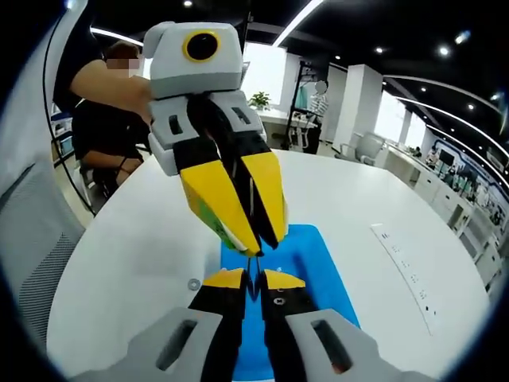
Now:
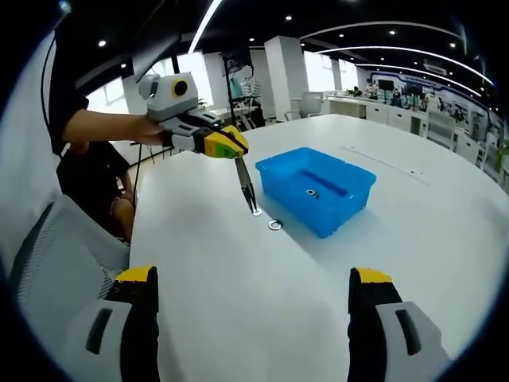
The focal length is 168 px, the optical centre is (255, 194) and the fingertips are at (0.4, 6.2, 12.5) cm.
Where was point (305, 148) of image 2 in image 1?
[314, 225]
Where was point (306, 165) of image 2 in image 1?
[304, 248]
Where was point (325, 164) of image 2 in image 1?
[320, 263]
